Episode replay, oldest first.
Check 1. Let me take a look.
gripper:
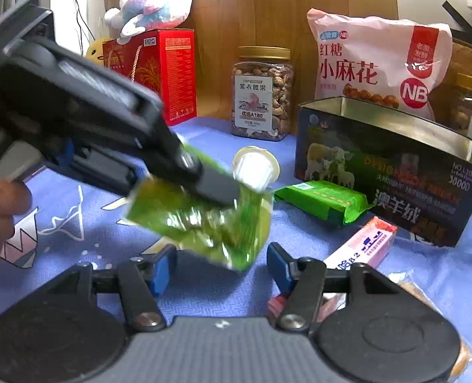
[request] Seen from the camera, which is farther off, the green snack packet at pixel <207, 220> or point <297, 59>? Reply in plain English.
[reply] It's point <297, 59>.
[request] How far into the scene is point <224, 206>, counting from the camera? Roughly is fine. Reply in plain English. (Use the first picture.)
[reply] Somewhere near 5 in.
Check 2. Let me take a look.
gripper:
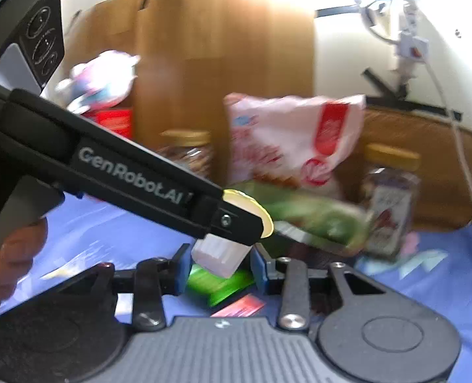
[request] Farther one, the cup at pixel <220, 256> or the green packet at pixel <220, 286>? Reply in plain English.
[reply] Farther: the green packet
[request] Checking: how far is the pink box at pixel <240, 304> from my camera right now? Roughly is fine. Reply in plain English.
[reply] Maybe 8 in.
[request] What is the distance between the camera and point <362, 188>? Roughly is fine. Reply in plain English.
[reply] I'd say 13 in.
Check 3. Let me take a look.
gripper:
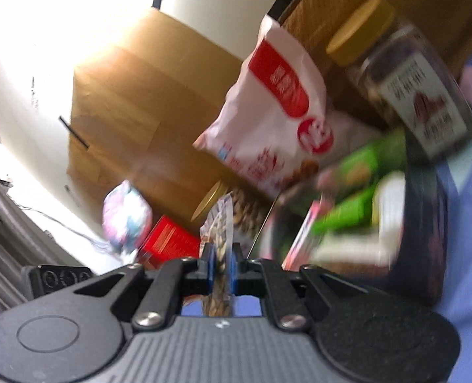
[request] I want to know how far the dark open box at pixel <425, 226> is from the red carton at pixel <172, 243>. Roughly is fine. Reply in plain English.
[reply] About 20 in apart.
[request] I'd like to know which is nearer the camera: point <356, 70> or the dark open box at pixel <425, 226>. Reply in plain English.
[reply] Going with the dark open box at pixel <425, 226>.
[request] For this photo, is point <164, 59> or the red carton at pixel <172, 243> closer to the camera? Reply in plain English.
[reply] Point <164, 59>, I think.
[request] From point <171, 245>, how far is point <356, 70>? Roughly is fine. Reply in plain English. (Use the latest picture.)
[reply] ~19 in
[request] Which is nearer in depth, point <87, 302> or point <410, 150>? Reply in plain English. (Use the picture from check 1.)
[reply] That would be point <87, 302>.
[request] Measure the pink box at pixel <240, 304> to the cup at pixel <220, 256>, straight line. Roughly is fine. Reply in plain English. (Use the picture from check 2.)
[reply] Just about 4 in.
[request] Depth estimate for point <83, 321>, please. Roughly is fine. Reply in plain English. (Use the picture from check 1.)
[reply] Estimated at 2 in.
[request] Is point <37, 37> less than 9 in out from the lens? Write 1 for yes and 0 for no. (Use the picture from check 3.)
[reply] 0
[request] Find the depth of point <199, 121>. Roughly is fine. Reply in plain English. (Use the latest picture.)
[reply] The depth is 16 in.
